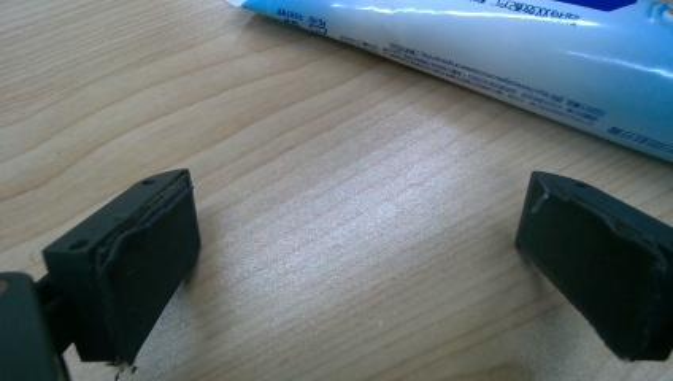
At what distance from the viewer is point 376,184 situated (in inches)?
4.23

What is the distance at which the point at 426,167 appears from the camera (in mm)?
110

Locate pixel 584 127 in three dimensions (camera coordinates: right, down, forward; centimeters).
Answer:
(7.8, -2.0, 10.7)

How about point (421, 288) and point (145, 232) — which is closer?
point (145, 232)

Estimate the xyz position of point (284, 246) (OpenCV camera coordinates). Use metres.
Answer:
(-0.015, 0.016, 0.099)

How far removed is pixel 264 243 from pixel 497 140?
0.082 metres

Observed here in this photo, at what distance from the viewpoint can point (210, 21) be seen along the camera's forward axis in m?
0.133

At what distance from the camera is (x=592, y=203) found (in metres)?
0.062

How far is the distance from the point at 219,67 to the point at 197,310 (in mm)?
83

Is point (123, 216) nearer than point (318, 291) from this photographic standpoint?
Yes

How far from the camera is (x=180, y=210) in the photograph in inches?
3.14

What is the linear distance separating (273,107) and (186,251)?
58 millimetres

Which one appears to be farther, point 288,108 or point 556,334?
point 288,108

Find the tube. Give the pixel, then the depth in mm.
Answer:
[508,54], 100 mm

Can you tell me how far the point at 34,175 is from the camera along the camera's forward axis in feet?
0.349

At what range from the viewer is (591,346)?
9.0 centimetres

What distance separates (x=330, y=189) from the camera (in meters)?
0.106

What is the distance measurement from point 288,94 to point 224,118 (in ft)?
0.076
